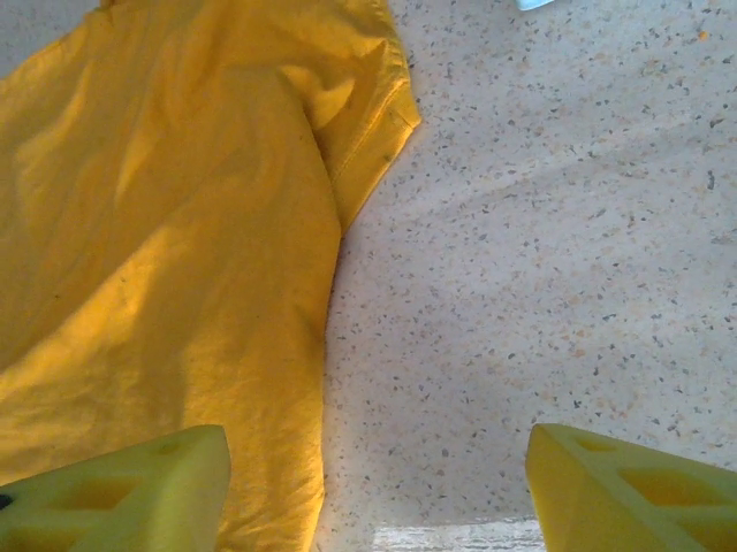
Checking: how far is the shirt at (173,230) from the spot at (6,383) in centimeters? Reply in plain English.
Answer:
Roughly 18.7 centimetres in a straight line.
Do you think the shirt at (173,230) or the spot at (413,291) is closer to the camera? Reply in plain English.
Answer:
It's the spot at (413,291).
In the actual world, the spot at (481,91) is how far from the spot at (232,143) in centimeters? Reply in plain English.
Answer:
Estimated: 15.4 centimetres.
